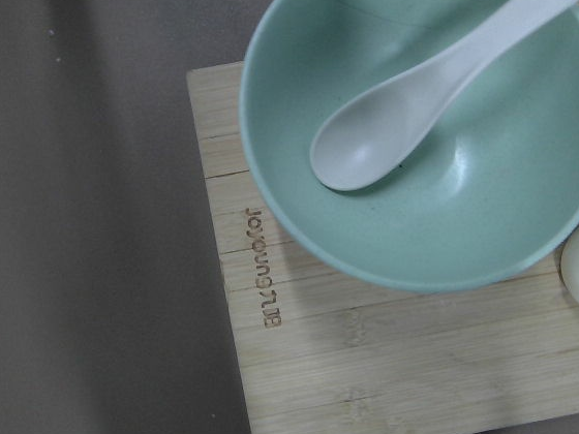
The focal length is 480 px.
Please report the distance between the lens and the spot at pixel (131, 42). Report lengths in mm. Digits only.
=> 286
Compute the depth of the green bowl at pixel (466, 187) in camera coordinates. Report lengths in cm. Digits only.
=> 21.6
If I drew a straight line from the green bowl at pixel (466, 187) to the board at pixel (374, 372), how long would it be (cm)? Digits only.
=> 12.7
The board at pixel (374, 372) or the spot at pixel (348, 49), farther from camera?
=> board at pixel (374, 372)
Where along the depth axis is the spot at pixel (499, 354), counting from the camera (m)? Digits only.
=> 0.282
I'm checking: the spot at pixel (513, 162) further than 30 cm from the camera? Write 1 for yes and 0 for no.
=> 0
